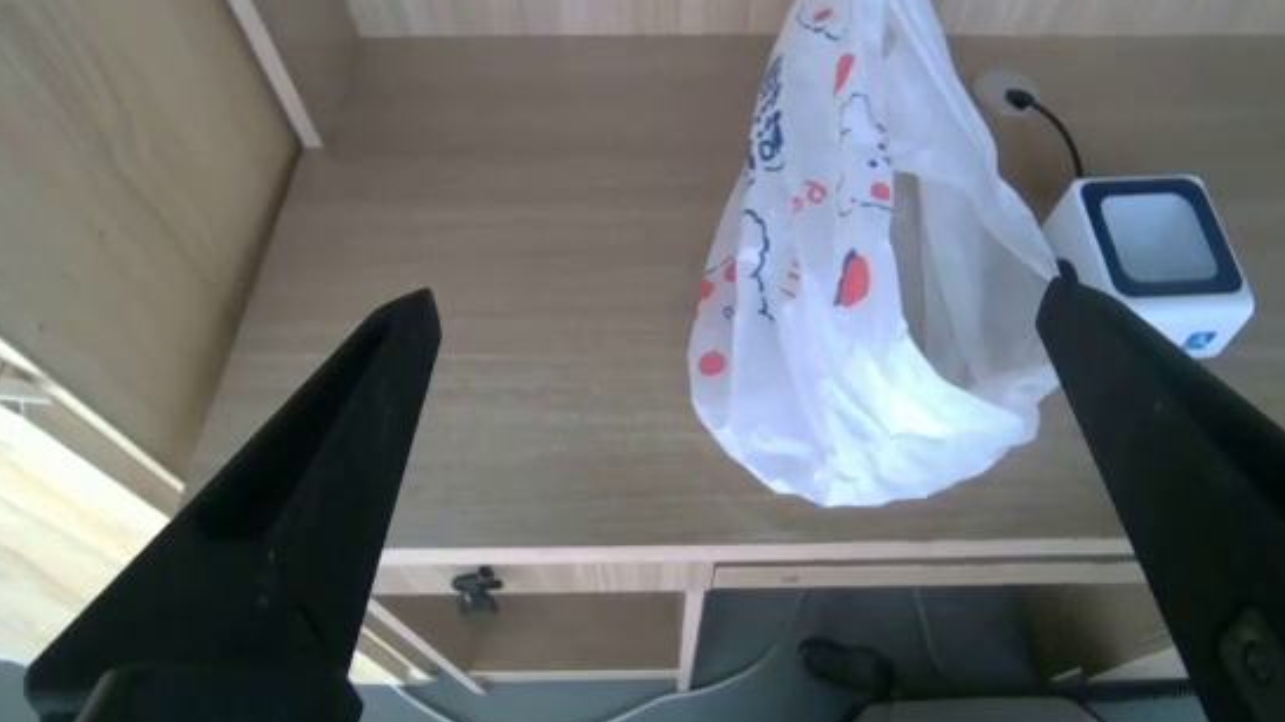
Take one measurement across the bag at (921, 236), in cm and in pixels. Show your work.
Actual span ≈ 20.7 cm
Opposite edges: (738, 182), (1050, 275)
Span in the image = √((1050 − 738)² + (275 − 182)²) = 326 px
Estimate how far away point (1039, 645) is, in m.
1.08
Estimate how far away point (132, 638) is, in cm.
7.1
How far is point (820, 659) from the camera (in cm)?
108.0
